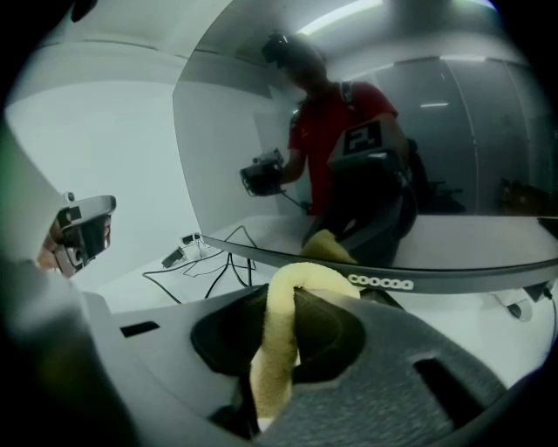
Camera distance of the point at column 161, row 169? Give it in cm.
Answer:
93 centimetres
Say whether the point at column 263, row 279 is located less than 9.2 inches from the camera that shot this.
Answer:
no
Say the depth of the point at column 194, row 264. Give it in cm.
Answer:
43 centimetres
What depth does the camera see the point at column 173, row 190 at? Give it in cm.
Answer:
101 centimetres
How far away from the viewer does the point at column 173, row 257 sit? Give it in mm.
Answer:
450 millimetres
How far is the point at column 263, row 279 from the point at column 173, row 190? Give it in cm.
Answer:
124 centimetres
